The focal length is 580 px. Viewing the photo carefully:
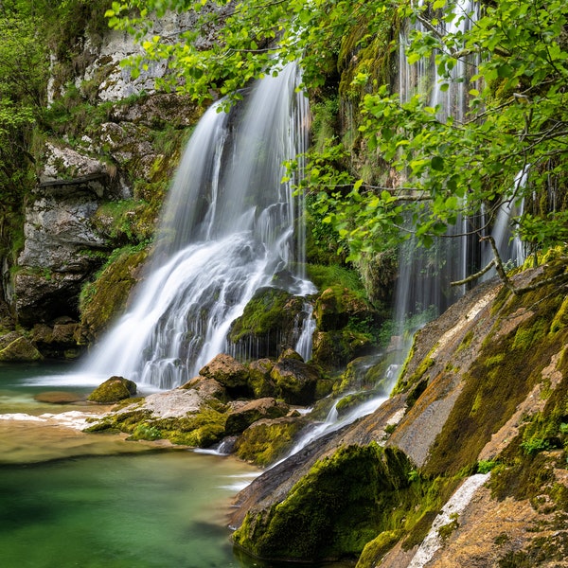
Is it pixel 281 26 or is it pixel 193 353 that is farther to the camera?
pixel 193 353

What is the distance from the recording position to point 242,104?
786 inches

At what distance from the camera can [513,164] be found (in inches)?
142

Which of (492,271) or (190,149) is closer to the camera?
(492,271)

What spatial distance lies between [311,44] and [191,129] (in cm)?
1682

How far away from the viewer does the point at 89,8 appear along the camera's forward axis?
24328 mm

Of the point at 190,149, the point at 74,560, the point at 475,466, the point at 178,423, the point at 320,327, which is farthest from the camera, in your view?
the point at 190,149

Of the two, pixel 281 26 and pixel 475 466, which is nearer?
pixel 475 466

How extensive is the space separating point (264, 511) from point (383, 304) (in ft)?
28.2

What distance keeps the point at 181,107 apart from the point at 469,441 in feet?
69.0

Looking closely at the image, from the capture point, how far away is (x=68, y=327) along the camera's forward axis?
19953mm

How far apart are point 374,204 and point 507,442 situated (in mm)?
1495

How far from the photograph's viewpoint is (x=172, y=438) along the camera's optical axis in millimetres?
8766

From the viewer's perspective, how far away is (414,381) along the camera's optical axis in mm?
5227

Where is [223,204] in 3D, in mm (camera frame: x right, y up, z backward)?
(-1952, 2567, -18859)

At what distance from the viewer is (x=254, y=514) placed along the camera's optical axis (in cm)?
504

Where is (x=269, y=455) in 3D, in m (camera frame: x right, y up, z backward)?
(-0.19, -2.23, -7.54)

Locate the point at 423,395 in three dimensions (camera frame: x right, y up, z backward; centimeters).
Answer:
(108, -86, -447)

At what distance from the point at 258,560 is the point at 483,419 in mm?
2378

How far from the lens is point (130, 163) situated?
21922 mm

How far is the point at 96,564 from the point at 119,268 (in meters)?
15.4

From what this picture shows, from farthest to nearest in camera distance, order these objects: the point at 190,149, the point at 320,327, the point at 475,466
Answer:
the point at 190,149, the point at 320,327, the point at 475,466

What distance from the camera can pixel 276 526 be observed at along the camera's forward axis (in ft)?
15.7
